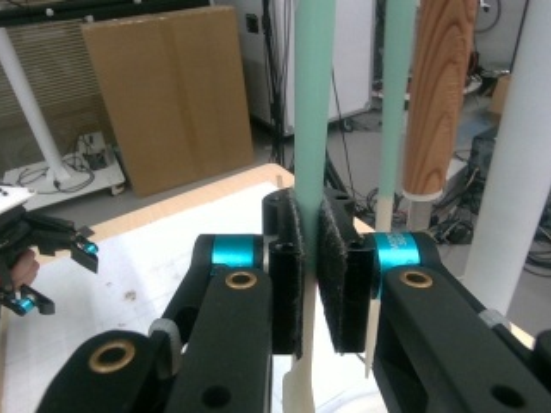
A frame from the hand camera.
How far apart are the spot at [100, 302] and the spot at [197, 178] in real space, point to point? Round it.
That's roughly 6 ft.
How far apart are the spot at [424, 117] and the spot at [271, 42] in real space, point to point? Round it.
That's roughly 5 ft.
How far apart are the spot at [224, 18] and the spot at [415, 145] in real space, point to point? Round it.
That's roughly 6 ft.
